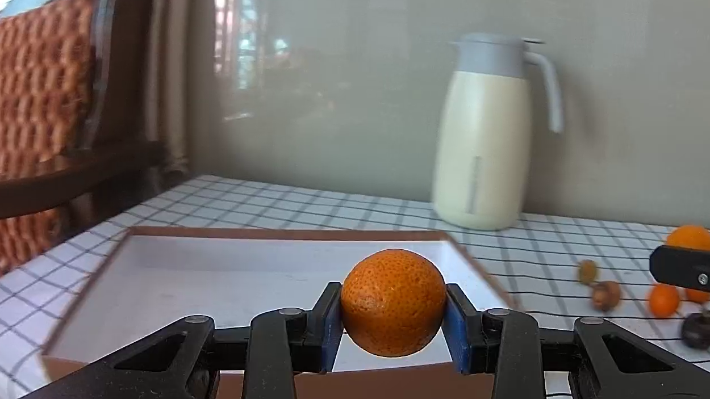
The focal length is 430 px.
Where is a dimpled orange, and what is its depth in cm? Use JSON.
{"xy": [392, 294], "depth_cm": 12.6}
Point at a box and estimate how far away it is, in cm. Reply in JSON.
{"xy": [162, 274], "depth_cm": 38.1}
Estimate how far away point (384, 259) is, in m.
0.136
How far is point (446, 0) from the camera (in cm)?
66.9
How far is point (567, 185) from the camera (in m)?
0.715
